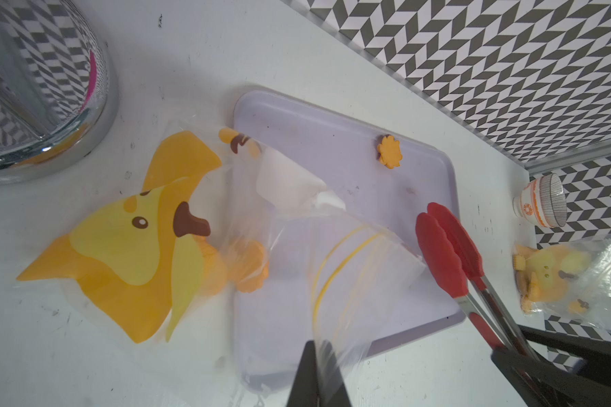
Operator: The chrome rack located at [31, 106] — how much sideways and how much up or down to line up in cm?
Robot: 17.4 left / 7.9 up
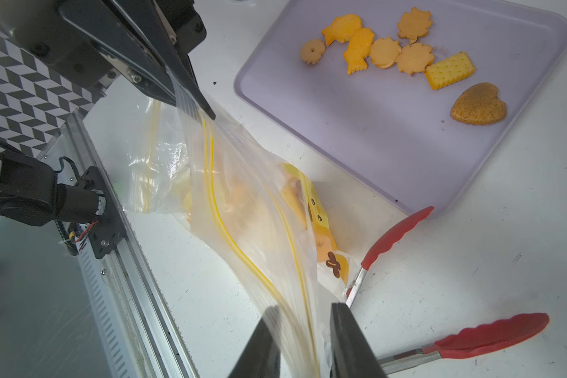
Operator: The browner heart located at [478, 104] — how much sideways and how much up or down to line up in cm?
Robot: 21.1 right / 6.7 up
